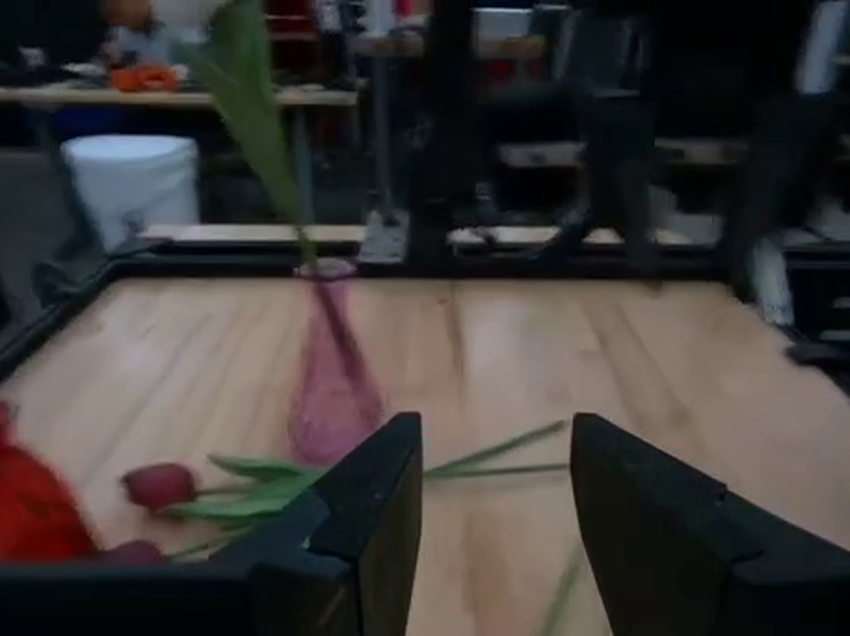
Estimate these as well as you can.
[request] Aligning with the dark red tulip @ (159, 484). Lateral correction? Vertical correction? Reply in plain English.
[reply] To point right at the dark red tulip @ (159, 484), I need to shift 7.5 inches left and 6.1 inches down.
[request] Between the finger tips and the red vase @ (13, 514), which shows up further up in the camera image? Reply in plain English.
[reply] In the camera image, the finger tips appear further up.
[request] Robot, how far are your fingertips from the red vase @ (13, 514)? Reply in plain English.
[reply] The Euclidean distance from the gripper fingertips to the red vase @ (13, 514) is 12.4 inches.
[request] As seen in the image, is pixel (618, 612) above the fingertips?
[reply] No.
